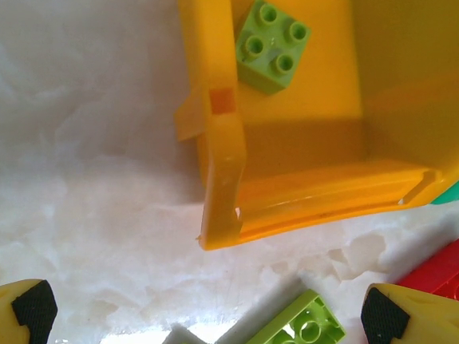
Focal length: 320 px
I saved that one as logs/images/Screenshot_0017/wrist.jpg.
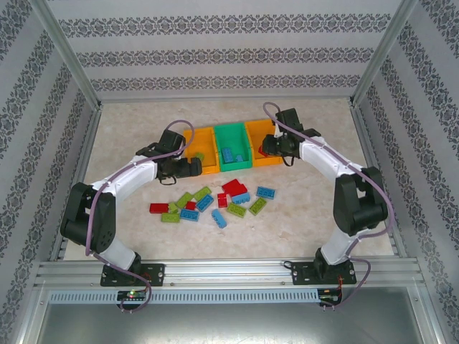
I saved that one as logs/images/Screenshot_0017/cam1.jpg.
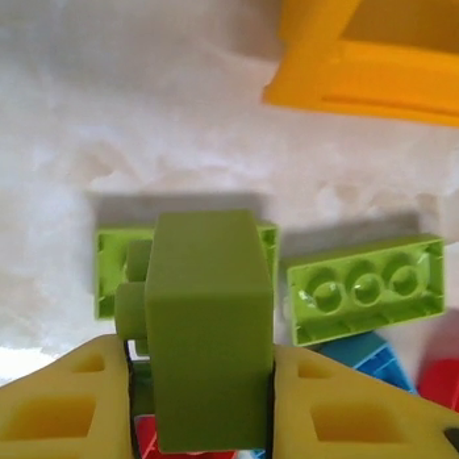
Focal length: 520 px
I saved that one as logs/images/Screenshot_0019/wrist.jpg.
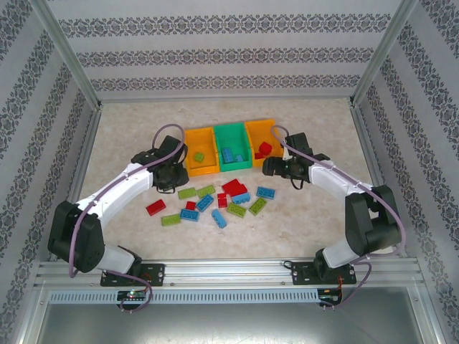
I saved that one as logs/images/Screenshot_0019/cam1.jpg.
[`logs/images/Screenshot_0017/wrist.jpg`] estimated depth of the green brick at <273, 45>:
147 mm
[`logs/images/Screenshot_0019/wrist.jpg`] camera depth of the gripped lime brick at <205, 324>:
77 mm
